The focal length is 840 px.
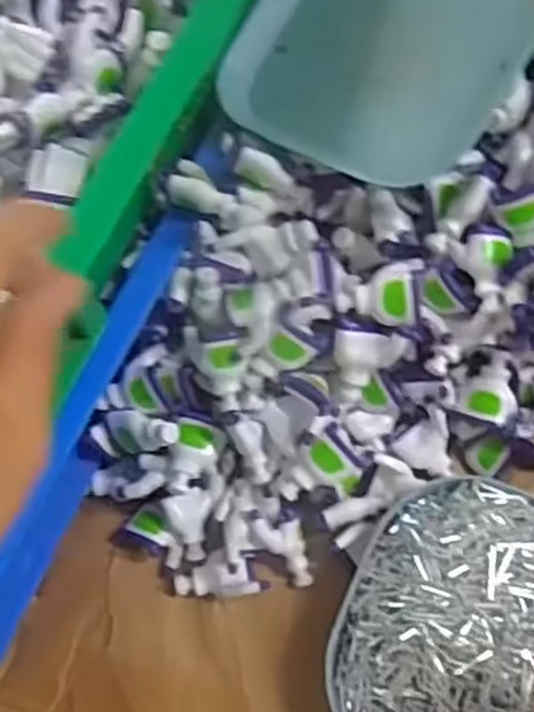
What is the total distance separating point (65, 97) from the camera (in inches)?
14.04

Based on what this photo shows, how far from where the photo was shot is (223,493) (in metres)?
0.420

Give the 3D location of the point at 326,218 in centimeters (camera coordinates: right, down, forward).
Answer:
(3.0, -6.7, 41.9)

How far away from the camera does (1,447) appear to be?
0.733ft

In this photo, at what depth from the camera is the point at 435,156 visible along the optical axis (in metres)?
0.365

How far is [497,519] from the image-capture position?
387 millimetres

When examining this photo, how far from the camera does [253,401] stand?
40.0 centimetres

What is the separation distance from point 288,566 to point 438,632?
0.272 feet

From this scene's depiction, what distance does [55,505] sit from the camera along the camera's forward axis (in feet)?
1.363

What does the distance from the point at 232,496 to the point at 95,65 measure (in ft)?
0.675

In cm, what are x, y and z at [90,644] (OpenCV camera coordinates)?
(-8.6, 14.1, 41.3)

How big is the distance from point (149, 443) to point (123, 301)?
68 mm

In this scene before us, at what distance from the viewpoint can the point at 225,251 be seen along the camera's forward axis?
40.3 centimetres

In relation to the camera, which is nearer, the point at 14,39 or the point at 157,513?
the point at 14,39

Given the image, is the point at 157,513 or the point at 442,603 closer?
the point at 442,603

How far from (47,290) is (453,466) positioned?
10.16 inches

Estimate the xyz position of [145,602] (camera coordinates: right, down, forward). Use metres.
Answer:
(-0.060, 0.123, 0.418)

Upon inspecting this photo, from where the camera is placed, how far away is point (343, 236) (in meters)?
0.396

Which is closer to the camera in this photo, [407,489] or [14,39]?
[14,39]

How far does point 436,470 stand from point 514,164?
6.12 inches

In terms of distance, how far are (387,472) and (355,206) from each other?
0.134 meters
